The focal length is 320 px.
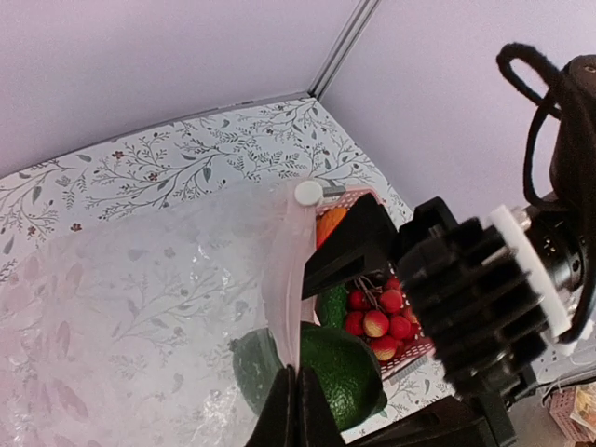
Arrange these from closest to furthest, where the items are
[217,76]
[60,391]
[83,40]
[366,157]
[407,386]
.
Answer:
[60,391]
[83,40]
[407,386]
[217,76]
[366,157]

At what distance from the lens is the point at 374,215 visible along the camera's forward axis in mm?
144

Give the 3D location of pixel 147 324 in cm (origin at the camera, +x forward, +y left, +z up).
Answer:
(35.5, 18.5, -13.1)

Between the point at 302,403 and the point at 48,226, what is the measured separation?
0.45 meters

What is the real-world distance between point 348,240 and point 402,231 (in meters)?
0.03

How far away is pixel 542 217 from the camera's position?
131 mm

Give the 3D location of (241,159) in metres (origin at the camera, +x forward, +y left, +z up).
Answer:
(0.556, 0.095, 0.107)

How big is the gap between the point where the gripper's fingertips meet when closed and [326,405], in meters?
0.02

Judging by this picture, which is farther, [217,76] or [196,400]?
[217,76]

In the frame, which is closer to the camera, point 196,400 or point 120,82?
point 196,400

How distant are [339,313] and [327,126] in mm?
451

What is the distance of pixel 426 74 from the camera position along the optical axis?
585mm

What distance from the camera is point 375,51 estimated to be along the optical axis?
64.5 cm

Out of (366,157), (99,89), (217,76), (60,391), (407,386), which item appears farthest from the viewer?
(366,157)

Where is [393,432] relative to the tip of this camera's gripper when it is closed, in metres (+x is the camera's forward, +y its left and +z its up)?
(0.042, -0.051, -0.060)

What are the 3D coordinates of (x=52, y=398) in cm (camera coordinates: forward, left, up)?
(25.5, 28.3, -20.9)

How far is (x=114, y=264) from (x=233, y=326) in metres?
0.18

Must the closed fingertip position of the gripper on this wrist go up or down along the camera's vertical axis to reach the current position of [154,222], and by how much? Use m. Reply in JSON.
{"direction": "up", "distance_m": 0.048}

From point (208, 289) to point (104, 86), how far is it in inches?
13.36

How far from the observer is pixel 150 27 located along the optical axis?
1.182 feet

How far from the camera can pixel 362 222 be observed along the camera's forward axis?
0.15m

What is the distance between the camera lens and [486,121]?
533 mm

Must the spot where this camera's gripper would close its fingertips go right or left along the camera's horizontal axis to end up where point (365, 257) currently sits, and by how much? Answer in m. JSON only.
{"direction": "right", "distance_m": 0.036}

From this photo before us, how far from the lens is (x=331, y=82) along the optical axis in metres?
0.77

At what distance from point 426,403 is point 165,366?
41.6cm

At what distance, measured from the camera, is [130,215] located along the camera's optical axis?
0.42 metres

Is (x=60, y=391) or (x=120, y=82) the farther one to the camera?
(x=120, y=82)
